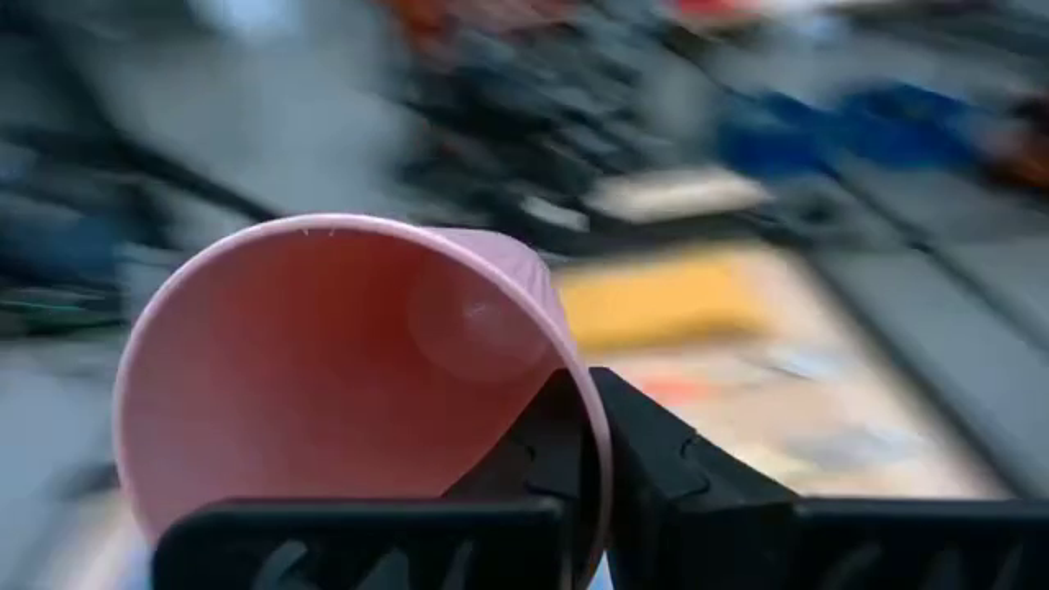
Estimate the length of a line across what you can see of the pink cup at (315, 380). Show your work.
True size ≈ 8.1 cm
Opposite edges: (120, 370), (597, 396)
Apparent size = √((597 − 120)² + (396 − 370)²) = 478 px
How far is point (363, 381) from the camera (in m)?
0.148
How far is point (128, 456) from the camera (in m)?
0.091
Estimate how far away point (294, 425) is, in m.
0.125
